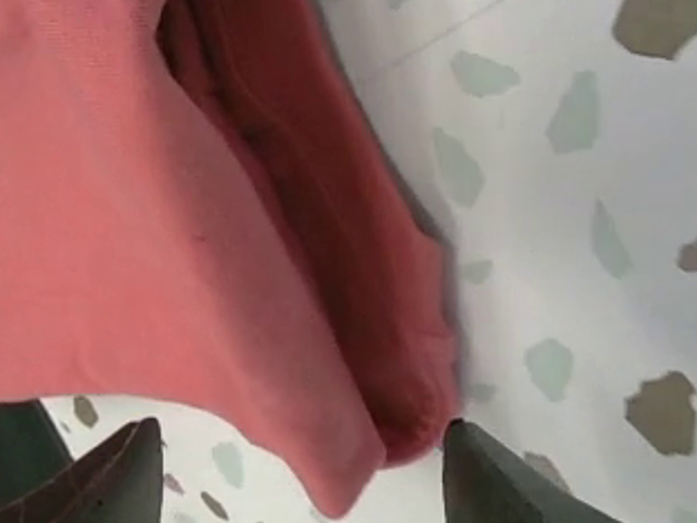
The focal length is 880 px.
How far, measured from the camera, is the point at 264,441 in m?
0.192

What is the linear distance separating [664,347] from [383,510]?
0.107 meters

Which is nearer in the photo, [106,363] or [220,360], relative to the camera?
[220,360]

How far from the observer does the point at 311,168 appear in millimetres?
203

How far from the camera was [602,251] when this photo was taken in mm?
170

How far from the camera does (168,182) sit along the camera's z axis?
0.516ft

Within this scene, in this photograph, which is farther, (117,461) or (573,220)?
(573,220)

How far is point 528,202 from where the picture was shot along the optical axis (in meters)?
0.176

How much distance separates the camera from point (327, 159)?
0.199 m

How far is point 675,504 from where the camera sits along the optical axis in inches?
7.14

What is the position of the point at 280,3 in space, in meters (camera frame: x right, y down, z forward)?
(-0.015, -0.054, 0.191)

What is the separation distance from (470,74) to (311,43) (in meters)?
0.037

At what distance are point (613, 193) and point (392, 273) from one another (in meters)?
0.054

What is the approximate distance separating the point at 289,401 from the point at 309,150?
0.192ft

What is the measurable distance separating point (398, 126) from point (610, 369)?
67 mm

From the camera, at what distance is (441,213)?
7.53 inches

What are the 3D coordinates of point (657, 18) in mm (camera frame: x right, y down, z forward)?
(50, -39, 147)

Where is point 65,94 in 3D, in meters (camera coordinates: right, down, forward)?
(-0.050, -0.030, 0.157)

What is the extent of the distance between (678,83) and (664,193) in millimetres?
19

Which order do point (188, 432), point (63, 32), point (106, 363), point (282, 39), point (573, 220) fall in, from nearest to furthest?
1. point (63, 32)
2. point (573, 220)
3. point (282, 39)
4. point (106, 363)
5. point (188, 432)

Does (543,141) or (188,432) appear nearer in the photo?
(543,141)

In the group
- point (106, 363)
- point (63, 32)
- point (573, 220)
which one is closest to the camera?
point (63, 32)

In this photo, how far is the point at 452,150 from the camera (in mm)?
183
